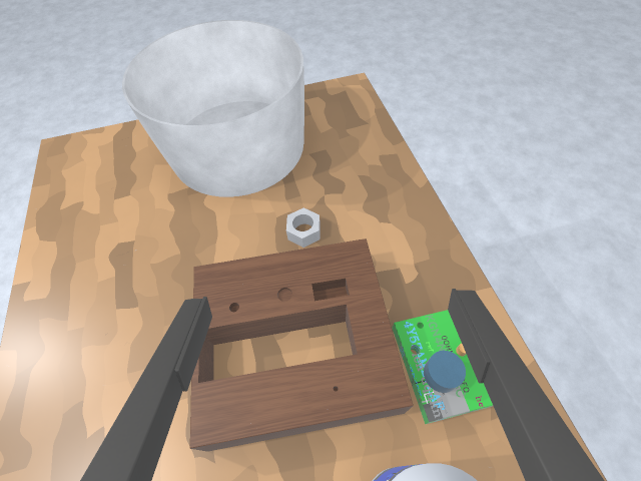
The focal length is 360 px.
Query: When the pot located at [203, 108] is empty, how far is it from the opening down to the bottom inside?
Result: 0.12 meters.
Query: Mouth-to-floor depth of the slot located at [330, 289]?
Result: 0.02 meters.
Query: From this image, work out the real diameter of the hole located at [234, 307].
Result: 0.01 meters.
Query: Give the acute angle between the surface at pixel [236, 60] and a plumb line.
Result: 4 deg.
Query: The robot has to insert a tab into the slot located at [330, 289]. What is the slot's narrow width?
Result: 0.02 meters.
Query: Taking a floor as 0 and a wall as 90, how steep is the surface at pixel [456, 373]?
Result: 0 deg.
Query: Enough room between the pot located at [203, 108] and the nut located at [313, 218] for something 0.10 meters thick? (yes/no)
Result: No.
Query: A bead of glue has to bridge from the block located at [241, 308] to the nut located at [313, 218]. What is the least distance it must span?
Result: 0.03 meters.
